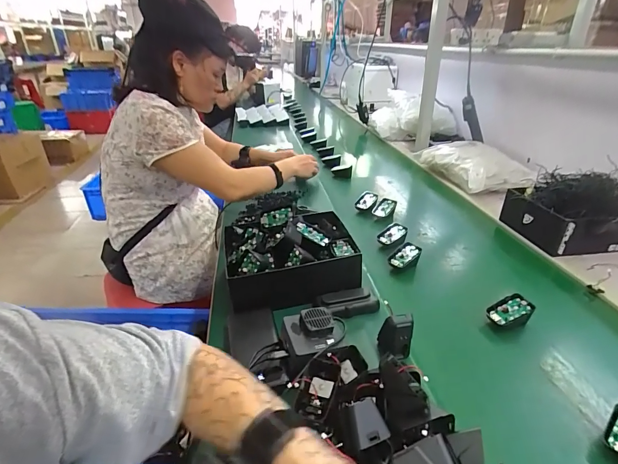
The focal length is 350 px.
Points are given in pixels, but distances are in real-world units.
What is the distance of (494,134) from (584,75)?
296 mm

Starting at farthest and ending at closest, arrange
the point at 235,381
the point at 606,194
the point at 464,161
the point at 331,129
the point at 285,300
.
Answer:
the point at 331,129 → the point at 464,161 → the point at 606,194 → the point at 285,300 → the point at 235,381

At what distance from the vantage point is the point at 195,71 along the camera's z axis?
896mm

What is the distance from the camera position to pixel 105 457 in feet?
0.955

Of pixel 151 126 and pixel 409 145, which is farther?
pixel 409 145

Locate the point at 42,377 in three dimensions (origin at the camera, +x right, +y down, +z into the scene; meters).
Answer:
(-0.162, 0.088, 0.221)

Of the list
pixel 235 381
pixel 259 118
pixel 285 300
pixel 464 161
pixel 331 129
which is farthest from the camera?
pixel 331 129

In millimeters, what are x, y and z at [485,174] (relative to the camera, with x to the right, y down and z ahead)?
(519, -169, 1023)

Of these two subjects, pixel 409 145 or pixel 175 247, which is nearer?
pixel 175 247

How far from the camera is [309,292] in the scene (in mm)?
605

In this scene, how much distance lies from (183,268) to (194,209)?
0.557ft

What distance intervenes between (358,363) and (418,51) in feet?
7.502

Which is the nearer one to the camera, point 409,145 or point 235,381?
point 235,381

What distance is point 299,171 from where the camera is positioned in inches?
40.69

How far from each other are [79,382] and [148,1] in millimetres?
935

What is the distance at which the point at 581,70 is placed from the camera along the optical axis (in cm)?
107.1

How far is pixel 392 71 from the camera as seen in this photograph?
2321mm

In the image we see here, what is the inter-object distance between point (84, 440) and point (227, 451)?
4.15 inches

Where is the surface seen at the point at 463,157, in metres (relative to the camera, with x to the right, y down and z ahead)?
(0.494, -0.238, 1.112)

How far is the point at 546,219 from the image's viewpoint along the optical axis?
0.780 meters

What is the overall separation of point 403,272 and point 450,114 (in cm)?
112.8

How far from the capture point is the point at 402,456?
0.356 meters

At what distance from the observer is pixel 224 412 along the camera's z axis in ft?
1.004
